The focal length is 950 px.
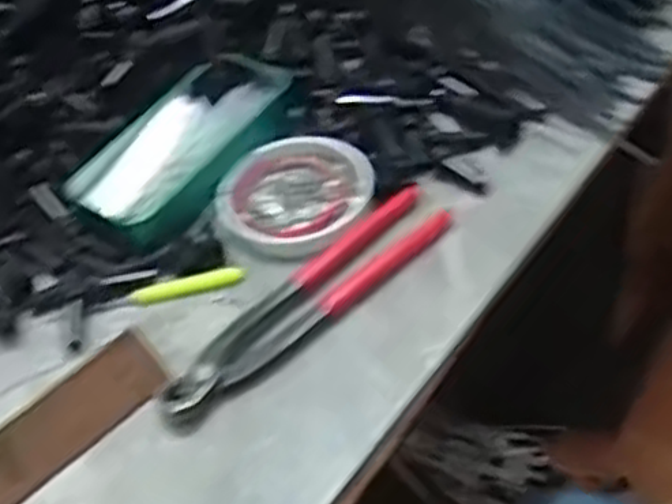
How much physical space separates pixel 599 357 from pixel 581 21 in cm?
98.0

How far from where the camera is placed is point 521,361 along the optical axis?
160.9 cm

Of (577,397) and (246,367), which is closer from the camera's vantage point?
(246,367)

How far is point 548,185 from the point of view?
599 mm

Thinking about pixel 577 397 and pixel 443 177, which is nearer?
pixel 443 177

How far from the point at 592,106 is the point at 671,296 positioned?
907mm

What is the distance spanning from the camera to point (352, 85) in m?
0.677

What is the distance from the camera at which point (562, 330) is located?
5.094ft

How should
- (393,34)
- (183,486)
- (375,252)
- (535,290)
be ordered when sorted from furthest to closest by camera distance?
(535,290)
(393,34)
(375,252)
(183,486)

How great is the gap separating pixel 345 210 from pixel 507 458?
829 mm

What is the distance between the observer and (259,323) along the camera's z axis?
0.527m

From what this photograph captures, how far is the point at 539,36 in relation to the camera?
26.82 inches

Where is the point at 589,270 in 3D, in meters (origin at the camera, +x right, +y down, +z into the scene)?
(0.386, 0.029, 1.461)

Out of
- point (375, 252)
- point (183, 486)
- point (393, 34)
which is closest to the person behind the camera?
point (183, 486)

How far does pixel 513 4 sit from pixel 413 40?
0.248 feet

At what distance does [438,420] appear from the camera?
1.357 metres

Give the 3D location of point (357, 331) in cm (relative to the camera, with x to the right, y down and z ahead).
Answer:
(1.2, 4.4, 52.6)

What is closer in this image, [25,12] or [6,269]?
[6,269]

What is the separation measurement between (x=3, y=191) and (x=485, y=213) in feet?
1.106

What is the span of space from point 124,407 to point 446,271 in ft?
0.642

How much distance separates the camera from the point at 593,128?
62.7 cm

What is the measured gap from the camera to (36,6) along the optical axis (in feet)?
2.417

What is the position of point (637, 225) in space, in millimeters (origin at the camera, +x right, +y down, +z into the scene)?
(430, -37, 1374)
